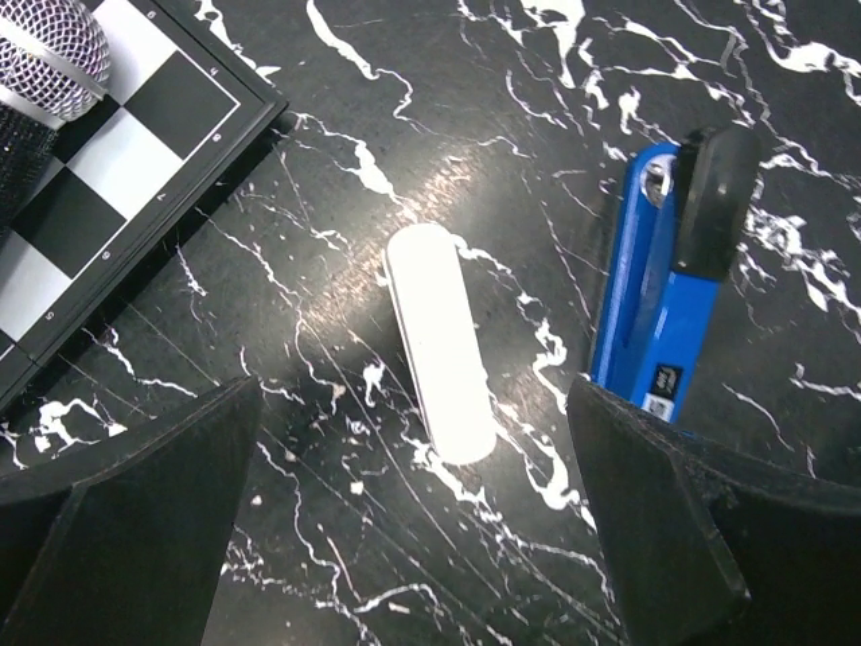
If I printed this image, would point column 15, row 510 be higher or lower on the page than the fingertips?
Lower.
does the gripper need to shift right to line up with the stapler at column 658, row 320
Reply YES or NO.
YES.
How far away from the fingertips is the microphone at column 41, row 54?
About 177 mm.
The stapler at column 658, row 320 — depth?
About 225 mm.
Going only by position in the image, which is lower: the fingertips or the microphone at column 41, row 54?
The fingertips.
